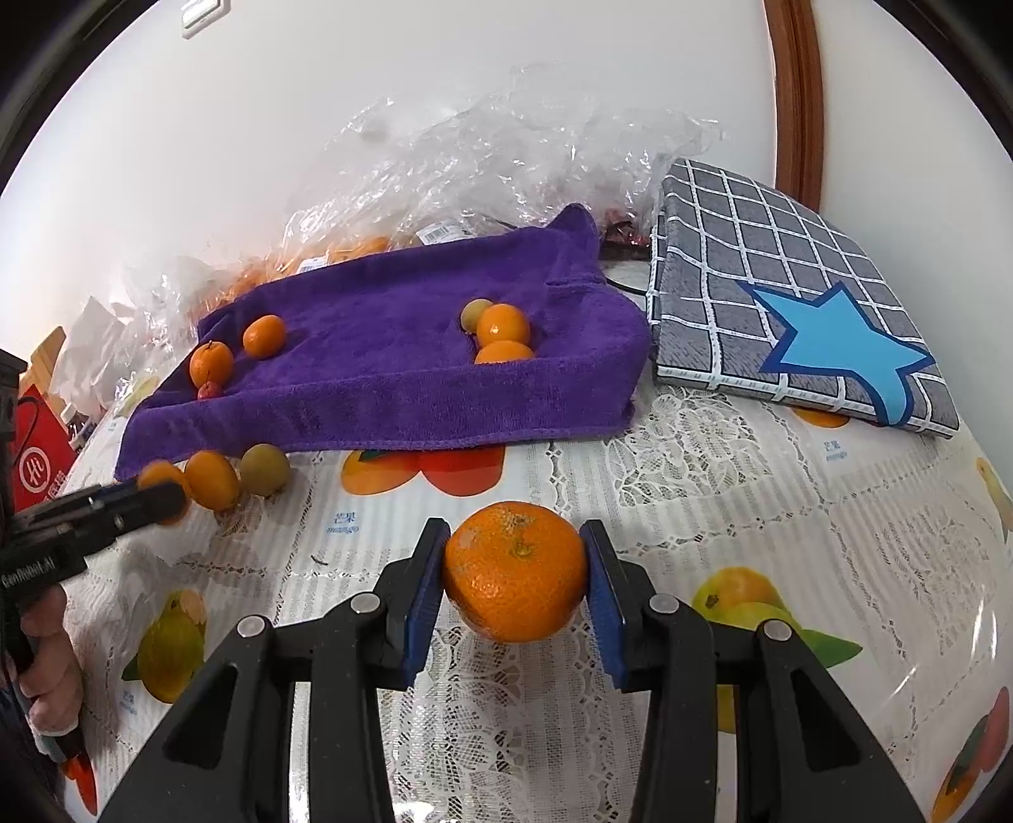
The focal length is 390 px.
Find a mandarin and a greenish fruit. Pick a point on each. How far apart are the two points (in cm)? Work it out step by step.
Mandarin: pixel (514, 570), depth ≈ 9.4 cm
Greenish fruit: pixel (264, 469), depth ≈ 16.9 cm
Difference in the image plane ≈ 12.8 cm
Depth difference = 16.9 − 9.4 = 7.5 cm
Distance = √(difference in the image plane² + depth difference²) = √(12.8² + 7.5²) = 14.8 cm
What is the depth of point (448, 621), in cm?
12.7
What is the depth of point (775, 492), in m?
0.146
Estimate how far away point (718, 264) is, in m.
0.255
